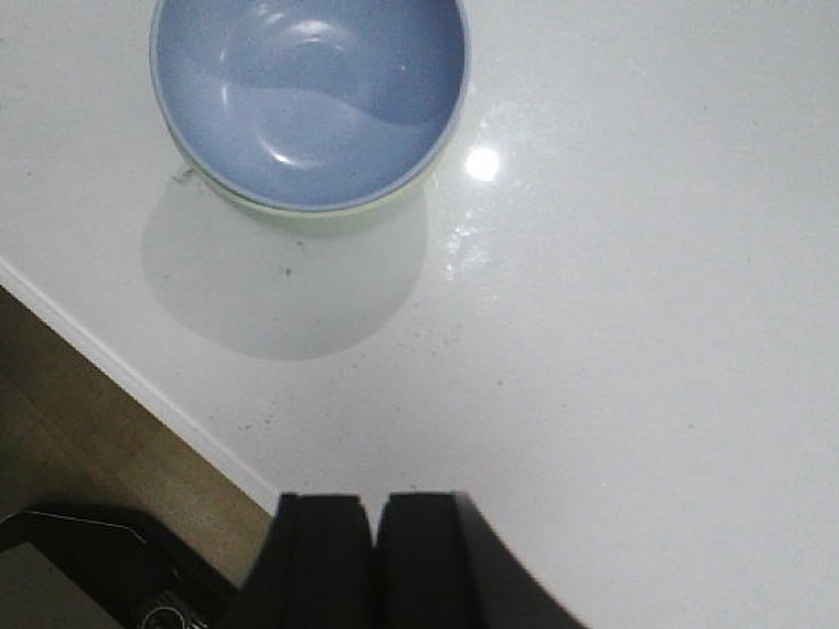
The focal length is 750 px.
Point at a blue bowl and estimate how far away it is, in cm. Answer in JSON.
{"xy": [312, 105], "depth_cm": 39.7}
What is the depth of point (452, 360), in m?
0.357
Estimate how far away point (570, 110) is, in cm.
40.2
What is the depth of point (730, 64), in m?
0.412
